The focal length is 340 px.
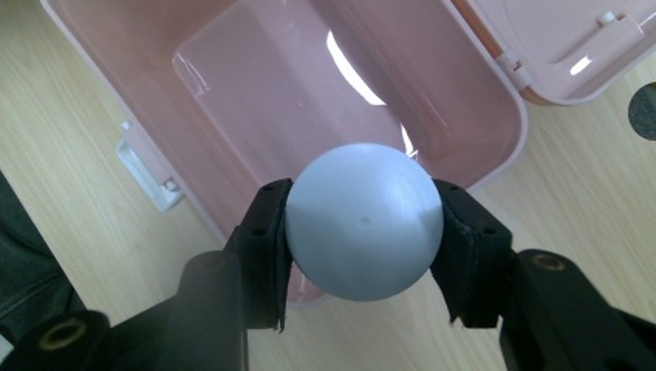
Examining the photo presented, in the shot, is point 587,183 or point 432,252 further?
point 587,183

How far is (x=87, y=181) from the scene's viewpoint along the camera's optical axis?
0.292 metres

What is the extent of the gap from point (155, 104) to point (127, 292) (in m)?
0.187

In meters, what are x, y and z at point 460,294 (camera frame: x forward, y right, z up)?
(0.077, 0.030, -0.025)

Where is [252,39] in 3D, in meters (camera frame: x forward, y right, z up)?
(0.282, -0.063, 0.123)

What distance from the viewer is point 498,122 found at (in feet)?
0.596

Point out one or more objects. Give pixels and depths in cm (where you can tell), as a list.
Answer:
- ball (364, 221): 8.2 cm
- box (256, 85): 28.5 cm
- lid (557, 39)

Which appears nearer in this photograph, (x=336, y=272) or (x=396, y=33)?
(x=336, y=272)

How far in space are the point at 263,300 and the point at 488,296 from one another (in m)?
0.050

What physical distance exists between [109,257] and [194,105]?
0.504ft

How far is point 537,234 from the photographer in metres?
0.288

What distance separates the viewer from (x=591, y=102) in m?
0.280

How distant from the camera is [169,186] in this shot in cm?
16.6

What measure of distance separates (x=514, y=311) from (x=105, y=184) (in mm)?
323

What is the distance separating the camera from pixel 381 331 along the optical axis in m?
0.298

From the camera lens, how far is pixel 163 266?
29.4 cm

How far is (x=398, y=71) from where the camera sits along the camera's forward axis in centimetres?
28.1

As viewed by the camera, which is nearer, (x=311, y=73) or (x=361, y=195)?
(x=361, y=195)
